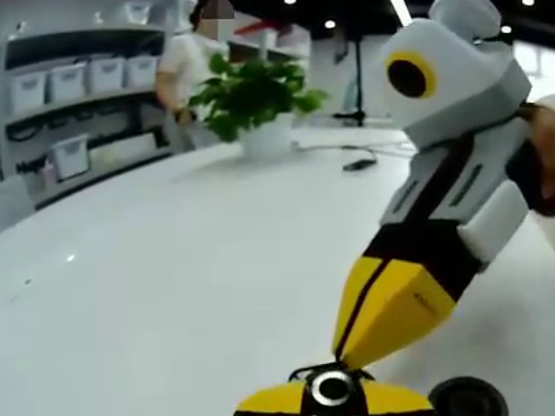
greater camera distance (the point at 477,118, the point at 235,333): The point at 235,333.
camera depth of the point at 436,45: 4.1 in.
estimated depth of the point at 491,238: 3.4 in.
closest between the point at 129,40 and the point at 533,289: The point at 533,289.
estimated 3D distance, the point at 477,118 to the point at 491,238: 2.5 in.
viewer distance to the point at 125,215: 18.6 in.
